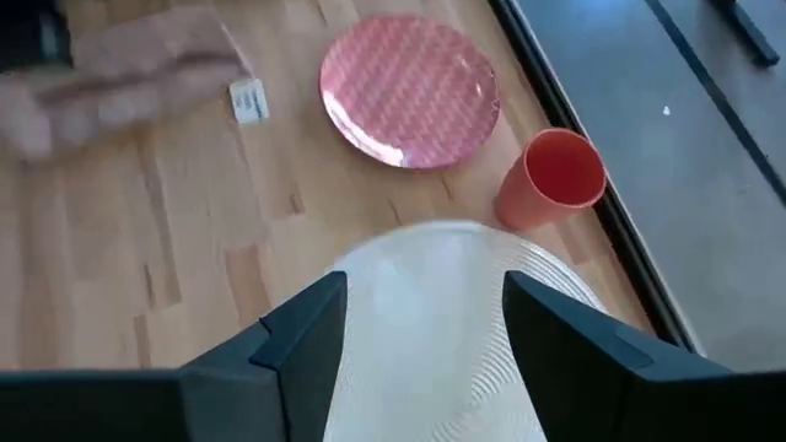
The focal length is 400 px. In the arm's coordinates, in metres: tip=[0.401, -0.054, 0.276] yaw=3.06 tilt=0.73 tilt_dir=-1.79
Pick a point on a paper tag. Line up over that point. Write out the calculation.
Paper tag: at (247, 92)
Spot straight below the gripper: (364, 346)
Gap right in the image ≈ -0.142 m
Gap up in the image ≈ 0.271 m
Image right, in the arm's axes = (cos(yaw), sin(yaw)) = (cos(3.06), sin(3.06)) = (-0.997, 0.082)
Image up, in the arm's axes = (-sin(yaw), cos(yaw)) = (-0.082, -0.997)
Move = gap right × image right + gap up × image up = -0.142 × (-0.997, 0.082) + 0.271 × (-0.082, -0.997) = (0.119, -0.282) m
Goal = tip + move = (0.401, -0.054) + (0.119, -0.282) = (0.520, -0.336) m
Distance to move = √(0.119² + (-0.282)²) = 0.306 m
Lined up to begin with (within 0.02 m)? 0.306 ≥ 0.02, so no
